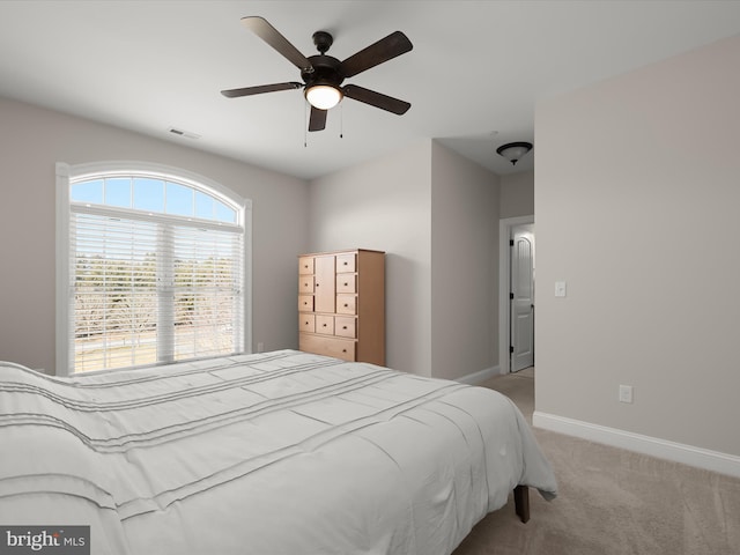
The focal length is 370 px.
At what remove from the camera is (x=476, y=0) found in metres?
2.10

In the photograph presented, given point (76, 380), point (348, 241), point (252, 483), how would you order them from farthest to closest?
point (348, 241) > point (76, 380) > point (252, 483)

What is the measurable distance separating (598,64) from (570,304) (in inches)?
70.5

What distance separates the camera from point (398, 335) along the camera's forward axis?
4281 mm

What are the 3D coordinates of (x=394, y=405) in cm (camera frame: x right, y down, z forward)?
(11, 56, 162)

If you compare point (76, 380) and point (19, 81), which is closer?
point (76, 380)

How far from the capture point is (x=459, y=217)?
14.6ft

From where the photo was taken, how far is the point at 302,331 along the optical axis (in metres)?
4.73

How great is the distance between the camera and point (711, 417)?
2428mm

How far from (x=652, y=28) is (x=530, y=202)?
2751mm

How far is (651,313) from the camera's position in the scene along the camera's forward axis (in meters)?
2.66

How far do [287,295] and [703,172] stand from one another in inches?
170

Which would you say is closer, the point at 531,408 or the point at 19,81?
the point at 19,81

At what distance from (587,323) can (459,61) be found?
86.7 inches

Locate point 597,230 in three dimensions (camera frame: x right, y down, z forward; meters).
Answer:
(1.78, -0.37, 2.91)

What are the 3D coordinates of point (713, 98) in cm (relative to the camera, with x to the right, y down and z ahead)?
(228, -119, 247)

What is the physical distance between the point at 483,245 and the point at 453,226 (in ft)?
2.54

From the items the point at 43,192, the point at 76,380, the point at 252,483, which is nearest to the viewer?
the point at 252,483

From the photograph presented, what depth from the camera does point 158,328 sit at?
399 centimetres

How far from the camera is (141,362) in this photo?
382cm

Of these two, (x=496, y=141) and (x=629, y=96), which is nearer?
(x=629, y=96)

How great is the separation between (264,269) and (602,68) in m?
3.98

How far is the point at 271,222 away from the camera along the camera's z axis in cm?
492
